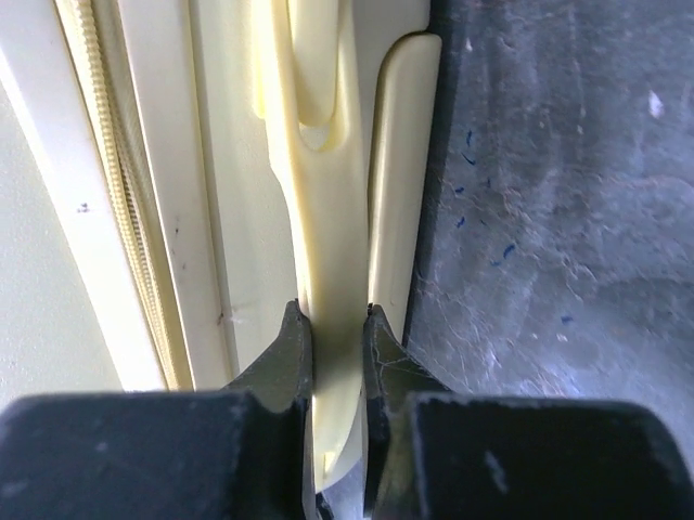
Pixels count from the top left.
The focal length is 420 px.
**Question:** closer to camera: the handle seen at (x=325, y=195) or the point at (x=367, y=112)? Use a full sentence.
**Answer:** Of the handle seen at (x=325, y=195) and the point at (x=367, y=112), the lower depth value goes to the handle seen at (x=325, y=195).

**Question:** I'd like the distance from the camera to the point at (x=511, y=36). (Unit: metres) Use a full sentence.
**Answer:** The depth of the point at (x=511, y=36) is 0.136 metres.

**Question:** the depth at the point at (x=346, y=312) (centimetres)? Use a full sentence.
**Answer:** The point at (x=346, y=312) has a depth from the camera of 12.8 centimetres.

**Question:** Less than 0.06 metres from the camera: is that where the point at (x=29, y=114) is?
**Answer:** No.

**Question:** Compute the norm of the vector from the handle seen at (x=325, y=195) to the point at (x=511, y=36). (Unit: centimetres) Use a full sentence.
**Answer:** The vector from the handle seen at (x=325, y=195) to the point at (x=511, y=36) has a length of 8.3 centimetres.

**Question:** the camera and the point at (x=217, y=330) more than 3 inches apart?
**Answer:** Yes.

